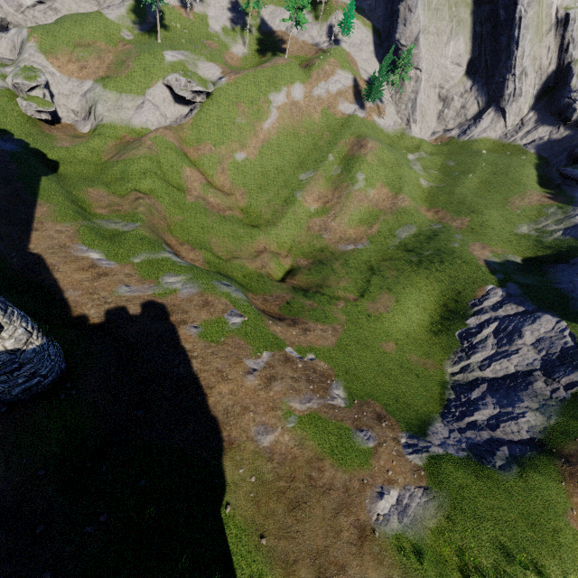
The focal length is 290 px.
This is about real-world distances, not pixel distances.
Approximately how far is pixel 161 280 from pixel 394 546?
2429cm

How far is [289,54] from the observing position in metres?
58.7

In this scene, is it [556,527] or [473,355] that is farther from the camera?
[473,355]

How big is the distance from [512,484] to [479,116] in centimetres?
6818

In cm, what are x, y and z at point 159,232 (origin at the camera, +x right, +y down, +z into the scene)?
(-1469, -640, 3275)

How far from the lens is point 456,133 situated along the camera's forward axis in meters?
60.9

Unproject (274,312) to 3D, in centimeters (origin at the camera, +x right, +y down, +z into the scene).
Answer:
(-160, 257, 3098)

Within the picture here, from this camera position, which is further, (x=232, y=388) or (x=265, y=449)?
(x=232, y=388)

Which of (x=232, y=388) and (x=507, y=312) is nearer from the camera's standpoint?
(x=232, y=388)

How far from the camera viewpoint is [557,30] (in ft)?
173

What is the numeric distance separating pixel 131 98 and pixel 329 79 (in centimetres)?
3583

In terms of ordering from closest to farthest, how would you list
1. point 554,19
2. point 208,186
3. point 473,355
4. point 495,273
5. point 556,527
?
point 556,527 < point 473,355 < point 495,273 < point 208,186 < point 554,19

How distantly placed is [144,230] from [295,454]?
85.3ft

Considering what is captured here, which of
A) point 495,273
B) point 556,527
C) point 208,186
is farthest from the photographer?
point 208,186

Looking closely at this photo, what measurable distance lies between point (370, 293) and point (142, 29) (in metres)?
60.7

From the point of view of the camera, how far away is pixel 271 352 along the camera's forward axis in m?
23.6

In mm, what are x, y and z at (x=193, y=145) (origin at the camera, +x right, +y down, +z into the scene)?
(-15227, -22877, 46188)

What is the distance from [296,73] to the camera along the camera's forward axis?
53.8m

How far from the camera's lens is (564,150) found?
5291 cm

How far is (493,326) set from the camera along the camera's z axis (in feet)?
102

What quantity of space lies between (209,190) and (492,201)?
46147 millimetres

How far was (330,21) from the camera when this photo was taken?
60.3 metres

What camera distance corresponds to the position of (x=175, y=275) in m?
26.5
